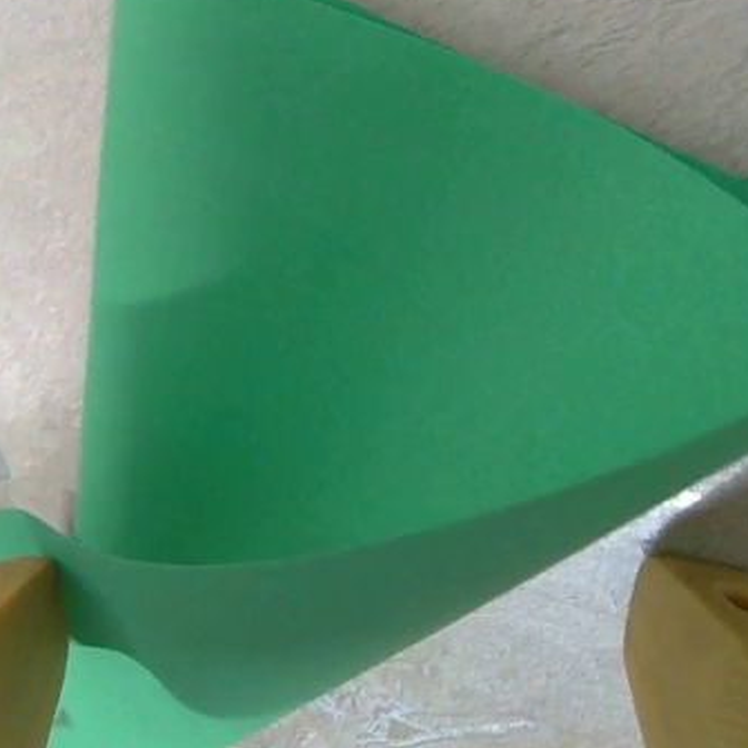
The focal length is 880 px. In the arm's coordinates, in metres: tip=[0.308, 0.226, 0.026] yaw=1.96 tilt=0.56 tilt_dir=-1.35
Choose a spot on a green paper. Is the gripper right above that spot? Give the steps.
Green paper: pixel (430, 321)
Going straight down, the gripper lands at: (350, 598)
Offset right in the image ≈ 0.003 m
Offset up in the image ≈ 0.029 m
Image right, in the arm's axes = (cos(yaw), sin(yaw)) = (cos(1.96), sin(1.96)) = (-0.379, 0.925)
Image up, in the arm's axes = (-sin(yaw), cos(yaw)) = (-0.925, -0.379)
Move = offset right * image right + offset up * image up = 0.003 * (-0.379, 0.925) + 0.029 * (-0.925, -0.379) = (-0.028, -0.008) m
New position = tip + move = (0.308, 0.226) + (-0.028, -0.008) = (0.280, 0.218) m
Length of the move = sqrt((-0.028)^2 + (-0.008)^2) = 0.029 m
Lined up (within 0.02 m)? 0.029 >= 0.02, so no
